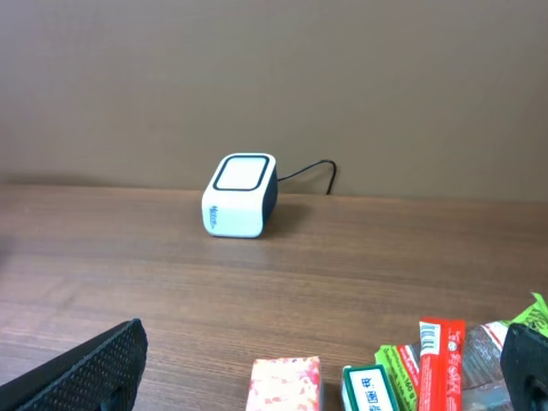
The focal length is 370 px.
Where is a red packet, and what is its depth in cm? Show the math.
Position in the image: (440, 331)
Endpoints: (421, 364), (462, 365)
Apparent span = √((462 - 421)² + (365 - 364)²) = 41 px
Actual span ≈ 2.9 cm
Distance = focal length × actual span / apparent span = 370 × 2.9 / 41 = 26.2 cm
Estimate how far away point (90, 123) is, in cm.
68.7
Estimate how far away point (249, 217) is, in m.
0.507
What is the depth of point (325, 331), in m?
0.353
